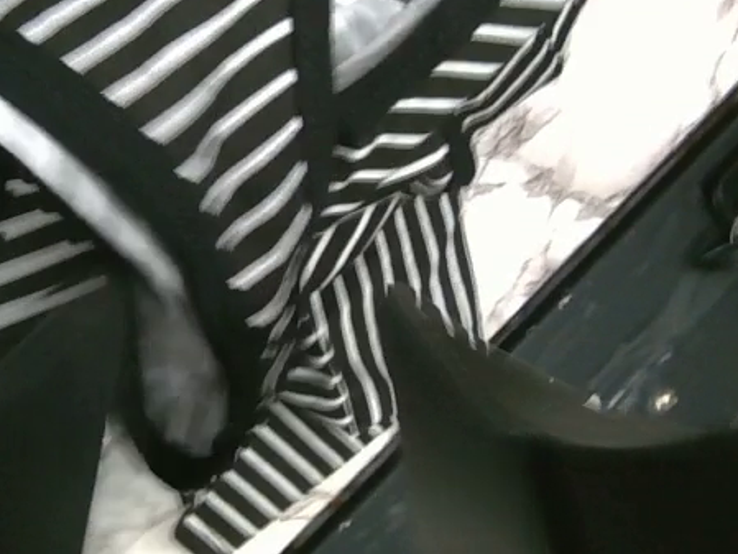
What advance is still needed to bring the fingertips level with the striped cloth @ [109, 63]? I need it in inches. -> 0.9 inches
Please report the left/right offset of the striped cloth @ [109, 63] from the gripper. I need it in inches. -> left: 1.1 inches
